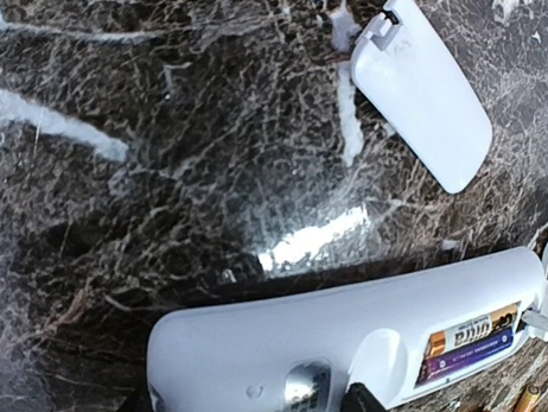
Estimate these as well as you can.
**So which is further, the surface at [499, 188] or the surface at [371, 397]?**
the surface at [499, 188]

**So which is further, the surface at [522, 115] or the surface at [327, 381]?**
the surface at [522, 115]

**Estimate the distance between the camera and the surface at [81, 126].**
roughly 7.4 cm

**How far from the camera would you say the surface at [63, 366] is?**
roughly 8.8 cm

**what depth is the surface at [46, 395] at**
roughly 8.9 cm

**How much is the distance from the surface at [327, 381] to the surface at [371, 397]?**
roughly 1.2 cm

